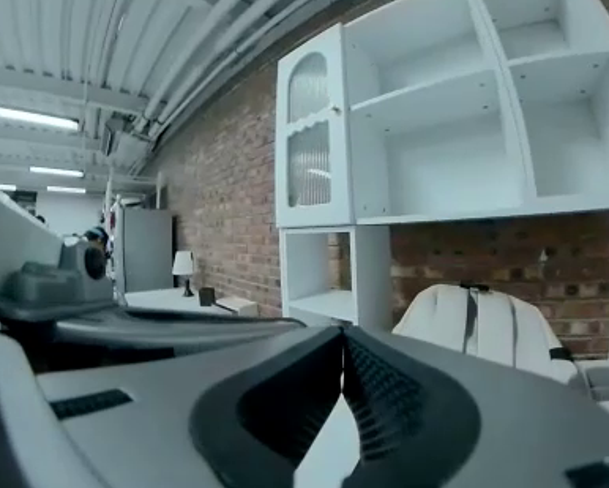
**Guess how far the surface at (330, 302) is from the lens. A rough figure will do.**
Roughly 0.78 m.

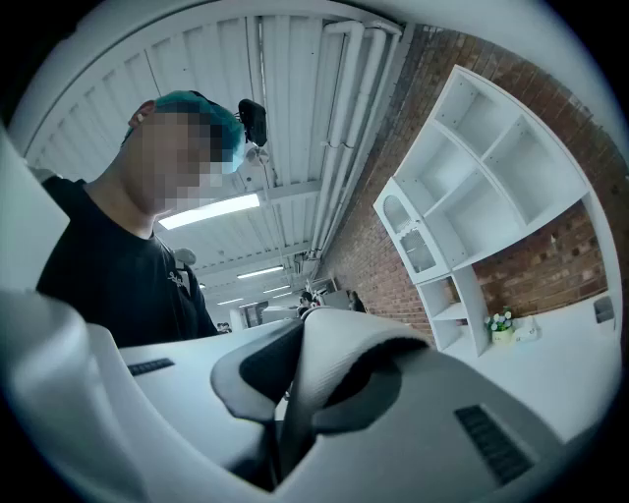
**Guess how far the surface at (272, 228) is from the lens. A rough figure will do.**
Roughly 2.79 m.

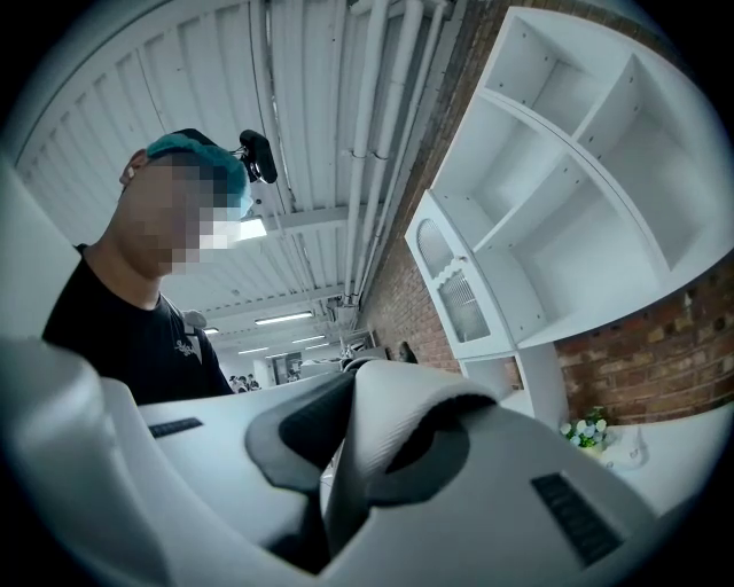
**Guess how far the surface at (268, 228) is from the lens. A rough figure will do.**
Roughly 1.55 m.

